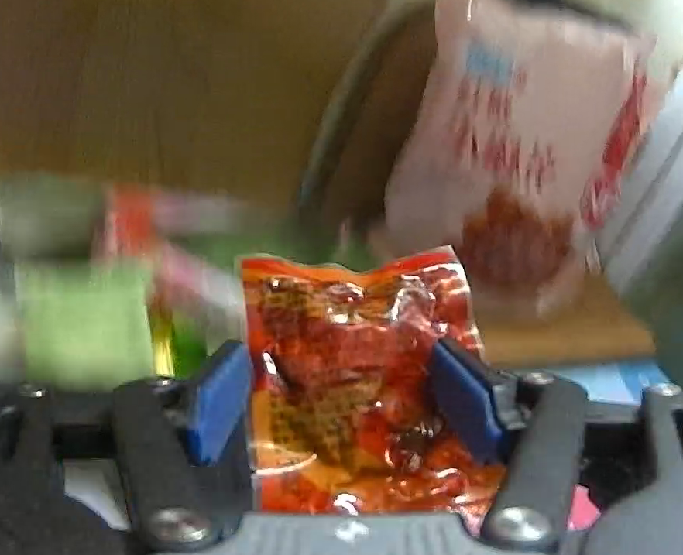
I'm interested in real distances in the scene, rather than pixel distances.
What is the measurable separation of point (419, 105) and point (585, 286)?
11.53 inches

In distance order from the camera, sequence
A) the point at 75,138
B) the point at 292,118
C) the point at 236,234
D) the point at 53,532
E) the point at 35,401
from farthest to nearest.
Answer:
1. the point at 292,118
2. the point at 75,138
3. the point at 236,234
4. the point at 35,401
5. the point at 53,532

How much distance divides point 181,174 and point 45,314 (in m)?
0.23

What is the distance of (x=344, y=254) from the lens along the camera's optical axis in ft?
1.08

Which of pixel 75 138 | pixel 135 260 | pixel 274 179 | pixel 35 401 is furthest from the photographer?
pixel 274 179

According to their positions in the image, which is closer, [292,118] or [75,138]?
[75,138]

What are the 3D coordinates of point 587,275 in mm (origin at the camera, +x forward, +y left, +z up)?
(602, -273, -2)

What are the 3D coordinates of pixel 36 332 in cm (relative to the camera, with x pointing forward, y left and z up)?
(18.6, 10.9, -2.2)

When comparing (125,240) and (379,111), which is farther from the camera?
(379,111)

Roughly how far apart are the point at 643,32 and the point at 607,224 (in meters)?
0.26

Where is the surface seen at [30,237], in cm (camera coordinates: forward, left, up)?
(25.9, 15.6, 1.7)

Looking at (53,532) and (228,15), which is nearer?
(53,532)

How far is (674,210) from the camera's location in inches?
22.45

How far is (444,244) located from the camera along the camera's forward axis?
419 mm

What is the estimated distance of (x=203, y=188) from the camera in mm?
426

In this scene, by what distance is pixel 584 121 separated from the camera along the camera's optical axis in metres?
0.39

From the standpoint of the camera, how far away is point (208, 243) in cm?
30.4

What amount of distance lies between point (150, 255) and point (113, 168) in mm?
142

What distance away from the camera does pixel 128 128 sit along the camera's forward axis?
36.3 cm

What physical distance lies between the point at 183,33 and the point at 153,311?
0.18 metres

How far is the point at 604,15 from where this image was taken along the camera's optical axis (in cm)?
44.1

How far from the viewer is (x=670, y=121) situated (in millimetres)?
562

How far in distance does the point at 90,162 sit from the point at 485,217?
11.16 inches
